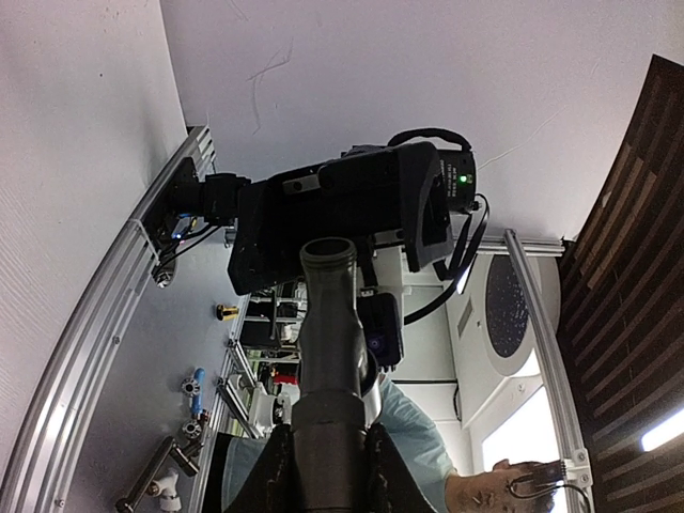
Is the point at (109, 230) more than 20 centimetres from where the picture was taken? Yes.
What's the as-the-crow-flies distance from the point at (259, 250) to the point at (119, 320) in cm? 39.7
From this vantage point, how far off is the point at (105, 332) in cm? 42.4
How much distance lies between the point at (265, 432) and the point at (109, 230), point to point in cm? 88.0
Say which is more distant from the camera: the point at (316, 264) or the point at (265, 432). point at (265, 432)
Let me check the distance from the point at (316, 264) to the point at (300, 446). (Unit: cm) 5.9
